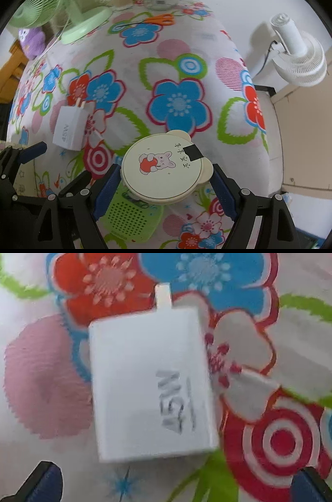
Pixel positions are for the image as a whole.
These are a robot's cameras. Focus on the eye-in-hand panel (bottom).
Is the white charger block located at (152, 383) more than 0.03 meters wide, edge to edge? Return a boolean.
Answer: True
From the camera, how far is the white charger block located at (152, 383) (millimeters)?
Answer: I'd say 111 millimeters.
